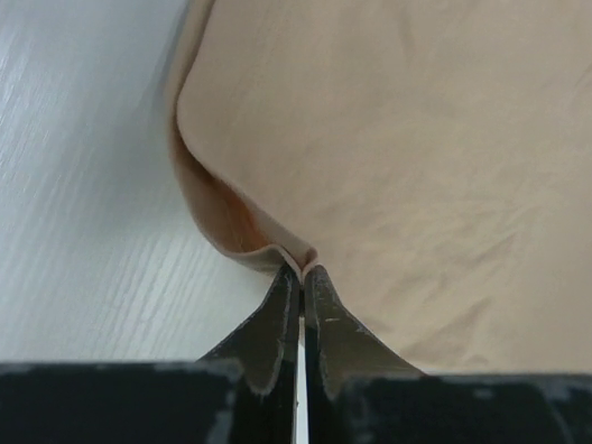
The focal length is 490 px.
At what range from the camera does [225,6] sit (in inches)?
6.15

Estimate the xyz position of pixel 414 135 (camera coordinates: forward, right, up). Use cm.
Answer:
(20.4, 5.0, 3.7)

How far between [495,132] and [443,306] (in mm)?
90

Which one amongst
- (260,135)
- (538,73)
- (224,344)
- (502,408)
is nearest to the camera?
(502,408)

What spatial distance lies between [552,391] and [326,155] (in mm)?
162

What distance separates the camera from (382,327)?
0.233 metres

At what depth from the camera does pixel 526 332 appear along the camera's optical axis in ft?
0.937

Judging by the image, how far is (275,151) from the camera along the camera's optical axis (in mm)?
180

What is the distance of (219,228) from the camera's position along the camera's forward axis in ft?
0.578

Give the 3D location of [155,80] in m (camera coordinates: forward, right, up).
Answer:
(0.155, -0.045, 0.045)

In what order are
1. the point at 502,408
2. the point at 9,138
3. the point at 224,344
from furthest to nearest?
the point at 9,138 > the point at 224,344 > the point at 502,408

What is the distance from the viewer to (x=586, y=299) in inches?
11.90

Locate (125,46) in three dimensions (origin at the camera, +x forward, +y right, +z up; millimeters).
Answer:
(148, -52, 53)

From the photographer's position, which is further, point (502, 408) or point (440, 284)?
point (440, 284)

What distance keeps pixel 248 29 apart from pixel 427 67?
0.078 meters

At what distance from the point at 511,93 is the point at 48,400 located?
0.758ft

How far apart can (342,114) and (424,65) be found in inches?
1.64

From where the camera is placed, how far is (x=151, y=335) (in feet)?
0.604

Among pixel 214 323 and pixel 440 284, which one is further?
pixel 440 284

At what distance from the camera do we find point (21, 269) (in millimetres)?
158

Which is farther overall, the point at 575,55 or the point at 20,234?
the point at 575,55

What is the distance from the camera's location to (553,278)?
0.279m

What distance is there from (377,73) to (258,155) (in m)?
0.057
